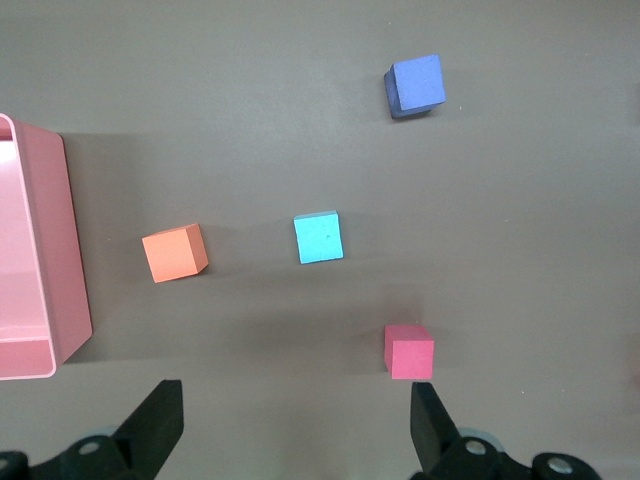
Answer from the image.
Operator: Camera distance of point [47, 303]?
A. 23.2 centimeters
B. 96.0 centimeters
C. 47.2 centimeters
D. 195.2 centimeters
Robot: C.
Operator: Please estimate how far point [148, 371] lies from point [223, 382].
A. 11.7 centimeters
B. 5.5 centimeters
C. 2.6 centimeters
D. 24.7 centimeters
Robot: A.
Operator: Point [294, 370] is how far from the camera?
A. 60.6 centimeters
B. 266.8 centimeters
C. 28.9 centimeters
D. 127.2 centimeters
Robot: A.
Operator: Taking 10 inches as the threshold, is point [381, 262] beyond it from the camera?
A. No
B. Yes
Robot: B.
